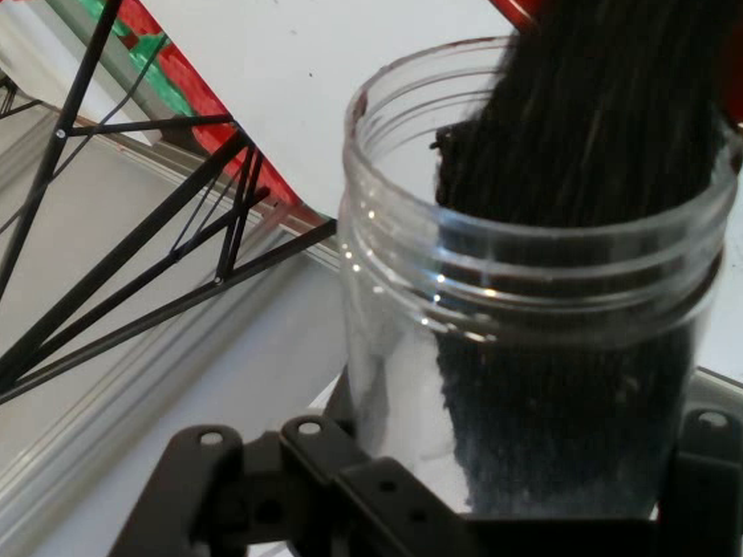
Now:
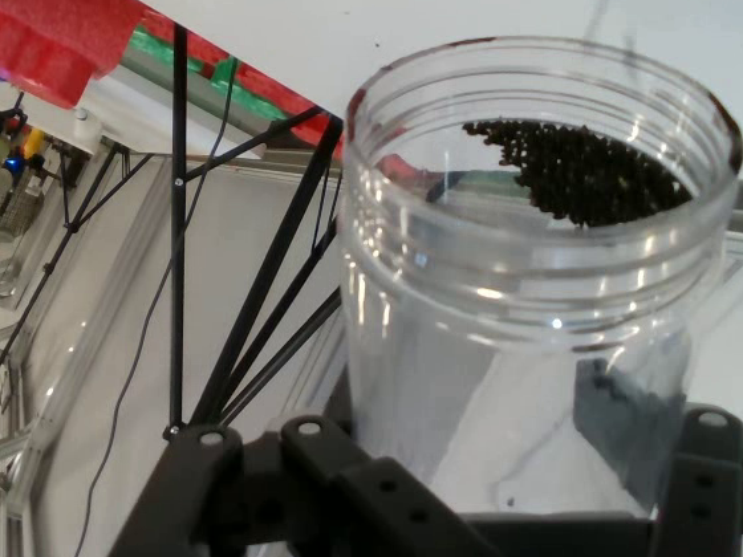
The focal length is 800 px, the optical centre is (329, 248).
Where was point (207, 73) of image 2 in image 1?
[129, 42]
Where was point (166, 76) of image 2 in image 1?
[87, 29]
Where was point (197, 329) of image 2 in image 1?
[19, 291]
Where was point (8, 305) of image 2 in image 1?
out of view
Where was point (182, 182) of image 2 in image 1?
[64, 135]
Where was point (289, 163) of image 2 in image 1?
[177, 162]
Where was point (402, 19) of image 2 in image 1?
[344, 58]
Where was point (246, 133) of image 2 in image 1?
[145, 114]
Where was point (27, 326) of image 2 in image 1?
out of view
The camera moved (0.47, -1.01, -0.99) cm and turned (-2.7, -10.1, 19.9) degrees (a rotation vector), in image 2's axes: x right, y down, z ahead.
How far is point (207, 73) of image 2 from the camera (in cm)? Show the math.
Match in image 1: (129, 42)
Lens distortion: small
Without the rotation = (129, 42) rotated by (2.7, 10.1, -19.9) degrees = (207, 65)
Parallax in y = 65 - 73 = -8 px, too small to triangulate
Depth by eye ~ 122.3 cm
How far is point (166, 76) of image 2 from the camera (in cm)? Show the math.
Match in image 1: (87, 29)
Lens distortion: small
Without the rotation = (87, 29) rotated by (2.7, 10.1, -19.9) degrees = (167, 68)
Parallax in y = 68 - 76 = -8 px, too small to triangulate
Depth by eye ~ 121.8 cm
